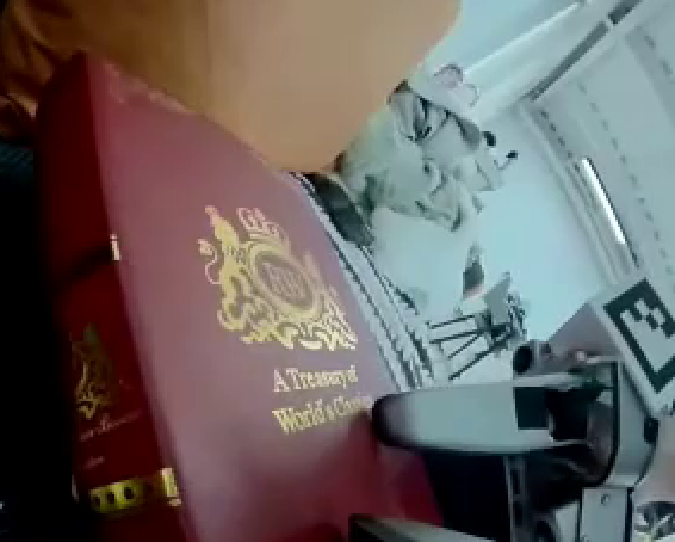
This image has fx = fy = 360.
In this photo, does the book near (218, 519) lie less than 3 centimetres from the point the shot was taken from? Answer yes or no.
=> No
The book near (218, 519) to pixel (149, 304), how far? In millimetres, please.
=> 57 millimetres
